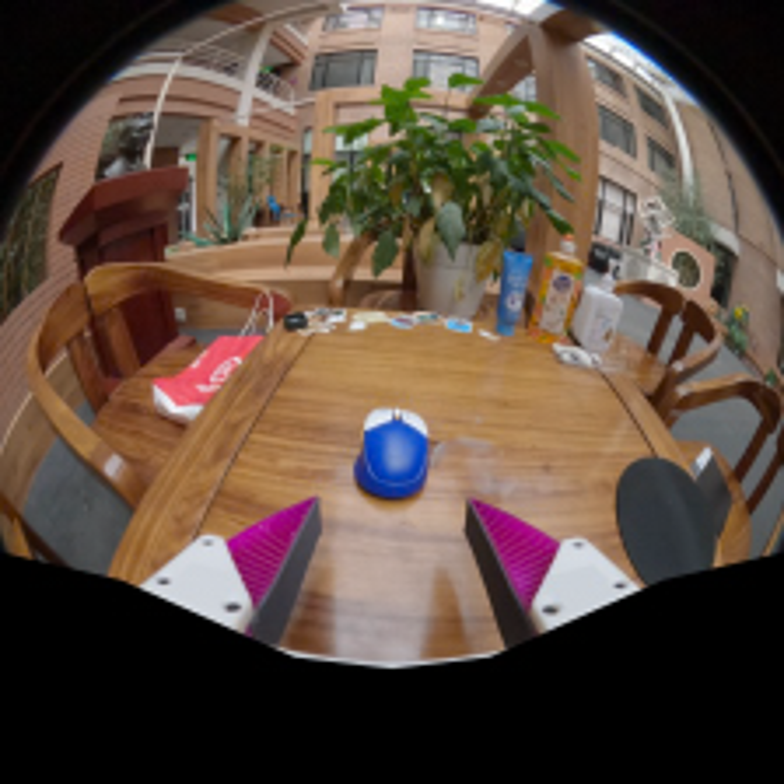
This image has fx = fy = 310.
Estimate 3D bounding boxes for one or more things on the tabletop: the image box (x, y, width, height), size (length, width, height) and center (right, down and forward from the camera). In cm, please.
1. blue computer mouse: [354, 410, 73, 90]; [8.3, 6.0, 3.9]; [-0.2, 5.4, 27.0] cm

